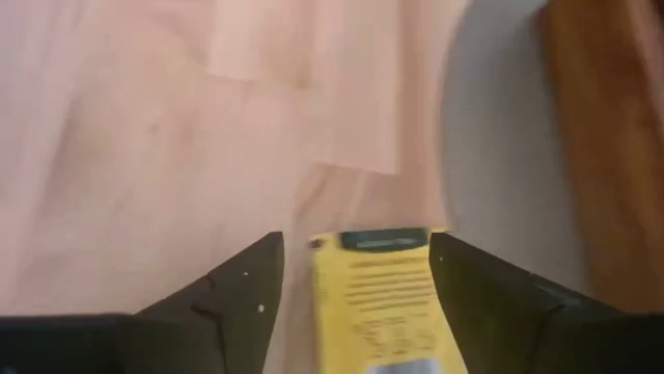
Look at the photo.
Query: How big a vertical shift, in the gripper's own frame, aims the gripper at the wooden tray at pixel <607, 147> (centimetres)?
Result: up: 1.8 centimetres
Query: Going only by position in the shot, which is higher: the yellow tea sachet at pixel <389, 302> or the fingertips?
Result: the fingertips
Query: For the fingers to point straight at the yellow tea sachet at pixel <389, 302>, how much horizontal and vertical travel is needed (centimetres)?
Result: right: 1.5 centimetres; down: 3.9 centimetres
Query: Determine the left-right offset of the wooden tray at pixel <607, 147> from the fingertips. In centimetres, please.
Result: right: 12.4 centimetres
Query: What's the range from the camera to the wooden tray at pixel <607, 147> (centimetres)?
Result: 16.2 centimetres
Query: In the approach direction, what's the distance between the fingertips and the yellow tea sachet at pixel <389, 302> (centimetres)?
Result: 2.1 centimetres
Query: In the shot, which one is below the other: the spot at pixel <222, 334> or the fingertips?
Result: the spot at pixel <222, 334>
